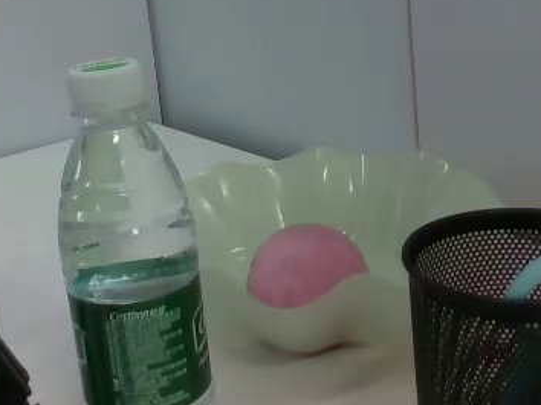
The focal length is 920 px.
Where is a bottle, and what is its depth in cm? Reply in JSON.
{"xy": [127, 243], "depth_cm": 38.2}
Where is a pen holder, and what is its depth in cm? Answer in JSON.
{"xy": [528, 382], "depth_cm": 31.4}
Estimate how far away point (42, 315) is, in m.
0.573
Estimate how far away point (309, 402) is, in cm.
44.6
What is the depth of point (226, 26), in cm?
86.2
